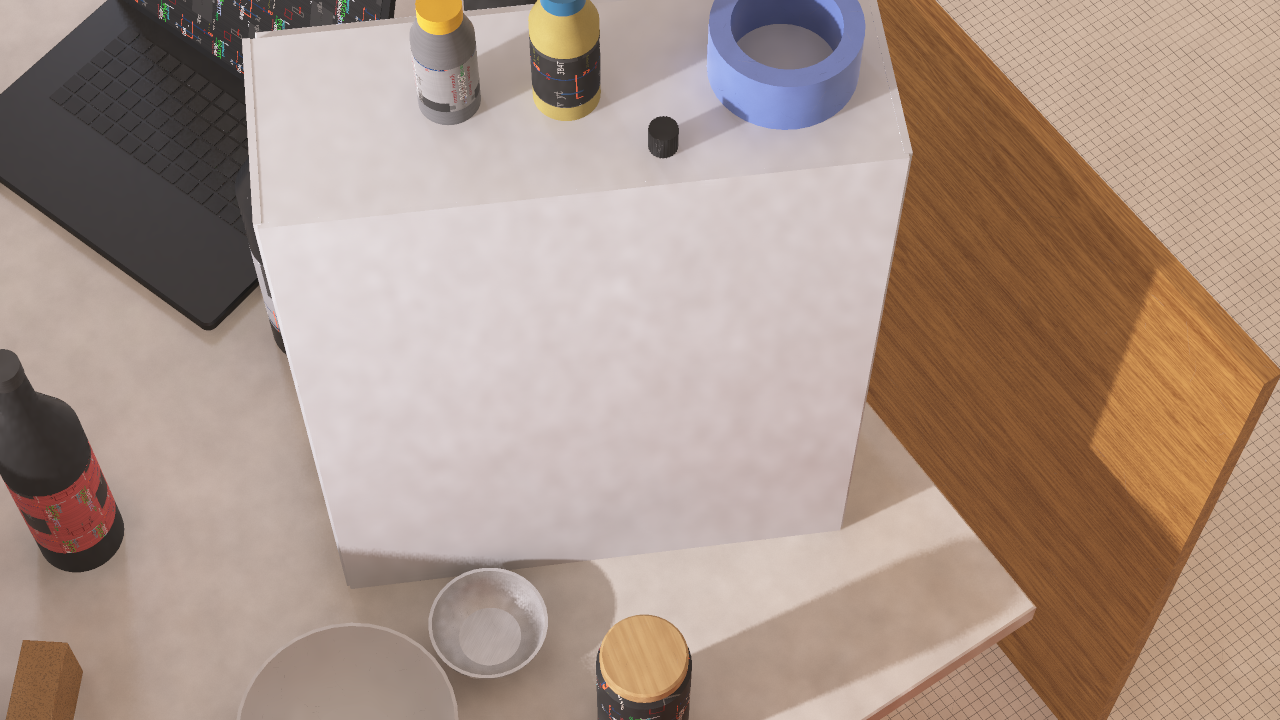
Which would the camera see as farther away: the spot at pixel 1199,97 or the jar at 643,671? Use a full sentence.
Of the spot at pixel 1199,97 and the jar at 643,671, the more remote from the camera is the spot at pixel 1199,97.
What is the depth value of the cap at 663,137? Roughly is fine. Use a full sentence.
The cap at 663,137 is at a depth of 5 feet.
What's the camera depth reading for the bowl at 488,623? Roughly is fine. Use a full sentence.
Along the camera's viewing axis, the bowl at 488,623 is 6 feet out.
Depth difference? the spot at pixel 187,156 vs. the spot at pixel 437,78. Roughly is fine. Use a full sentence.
How much farther the spot at pixel 187,156 is than the spot at pixel 437,78 from the camera: 2 feet.
